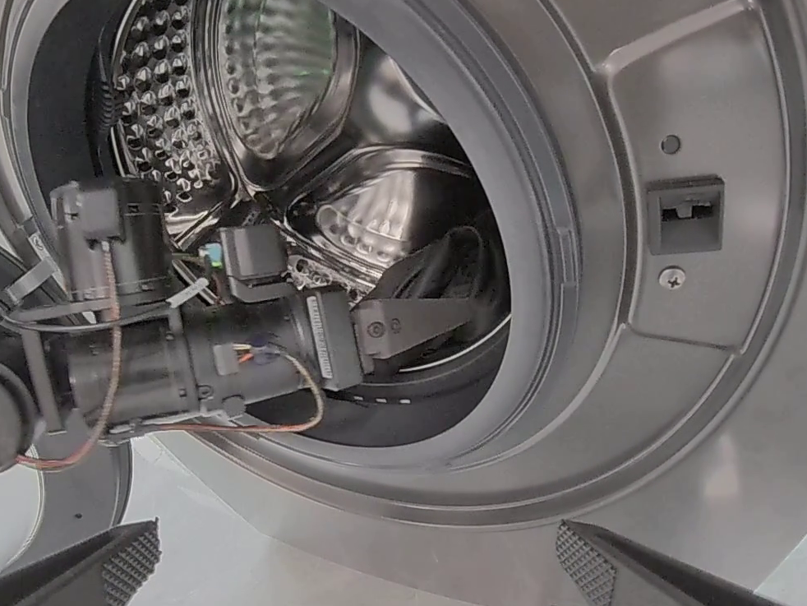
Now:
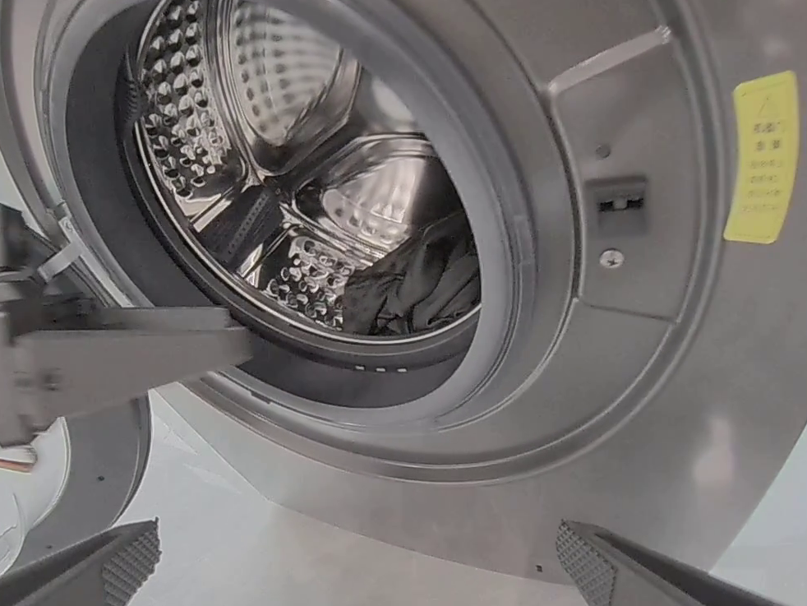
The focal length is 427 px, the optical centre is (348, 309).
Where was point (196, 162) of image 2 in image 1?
[182, 176]
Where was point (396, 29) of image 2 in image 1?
out of view
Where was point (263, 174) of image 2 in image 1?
[253, 189]
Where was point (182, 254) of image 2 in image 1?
hidden
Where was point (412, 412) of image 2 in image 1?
[422, 452]
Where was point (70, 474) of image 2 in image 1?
[44, 514]
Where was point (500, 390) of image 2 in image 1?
[525, 430]
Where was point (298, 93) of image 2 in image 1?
[290, 103]
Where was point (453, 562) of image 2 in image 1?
[458, 599]
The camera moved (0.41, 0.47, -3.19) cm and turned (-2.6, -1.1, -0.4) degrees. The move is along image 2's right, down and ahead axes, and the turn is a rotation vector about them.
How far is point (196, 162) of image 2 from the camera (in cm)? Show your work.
Same point in image 1: (182, 176)
Lens distortion: too large to triangulate
Depth ≈ 51.7 cm
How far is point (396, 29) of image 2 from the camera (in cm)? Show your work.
Same point in image 1: out of view, so can't triangulate
Depth ≈ 12.0 cm
